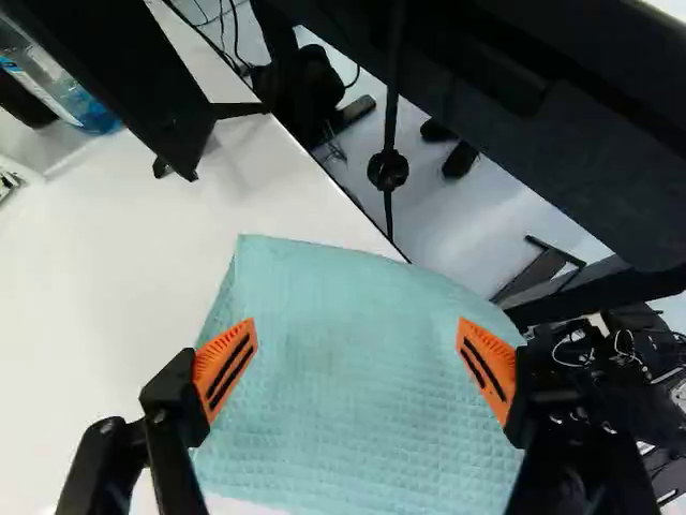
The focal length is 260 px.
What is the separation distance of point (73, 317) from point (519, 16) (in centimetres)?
42.4

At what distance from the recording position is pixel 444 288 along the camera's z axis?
217mm

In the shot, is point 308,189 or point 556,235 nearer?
point 308,189

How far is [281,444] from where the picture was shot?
0.18 meters

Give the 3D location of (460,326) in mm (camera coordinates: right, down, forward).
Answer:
(75, 41, 179)

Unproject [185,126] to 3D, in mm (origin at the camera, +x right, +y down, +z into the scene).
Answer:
(-143, -121, 216)

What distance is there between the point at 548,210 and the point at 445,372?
1201mm

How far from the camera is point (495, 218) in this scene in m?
1.08

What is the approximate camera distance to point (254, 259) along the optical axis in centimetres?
22.8

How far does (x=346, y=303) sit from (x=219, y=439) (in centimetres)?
13.4

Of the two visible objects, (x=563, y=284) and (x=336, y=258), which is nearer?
(x=336, y=258)

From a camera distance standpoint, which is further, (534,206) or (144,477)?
(534,206)

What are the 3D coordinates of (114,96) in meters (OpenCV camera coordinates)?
(-0.155, -0.112, 0.161)

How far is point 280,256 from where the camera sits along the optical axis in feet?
0.74

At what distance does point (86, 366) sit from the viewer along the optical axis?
231 millimetres

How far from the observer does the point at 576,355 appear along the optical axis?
715 millimetres

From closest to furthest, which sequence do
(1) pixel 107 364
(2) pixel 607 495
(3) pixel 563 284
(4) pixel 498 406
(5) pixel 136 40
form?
1. (2) pixel 607 495
2. (4) pixel 498 406
3. (5) pixel 136 40
4. (1) pixel 107 364
5. (3) pixel 563 284

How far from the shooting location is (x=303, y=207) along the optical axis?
0.873 feet

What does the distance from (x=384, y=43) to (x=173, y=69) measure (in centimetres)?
20.2

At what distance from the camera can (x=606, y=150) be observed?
0.556 ft

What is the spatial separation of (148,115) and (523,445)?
30.2 cm

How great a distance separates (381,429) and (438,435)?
41mm

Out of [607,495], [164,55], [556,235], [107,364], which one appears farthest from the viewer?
[556,235]
